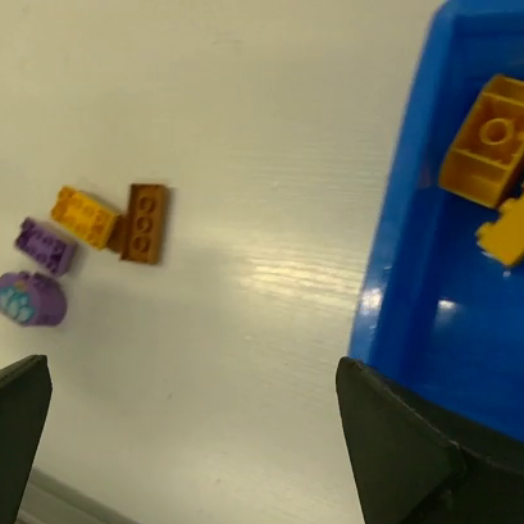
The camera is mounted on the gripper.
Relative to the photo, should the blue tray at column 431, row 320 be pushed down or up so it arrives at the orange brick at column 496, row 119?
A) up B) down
A) up
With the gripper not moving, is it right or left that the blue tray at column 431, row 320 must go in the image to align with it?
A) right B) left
B) left
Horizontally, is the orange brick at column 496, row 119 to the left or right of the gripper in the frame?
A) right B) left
A) right
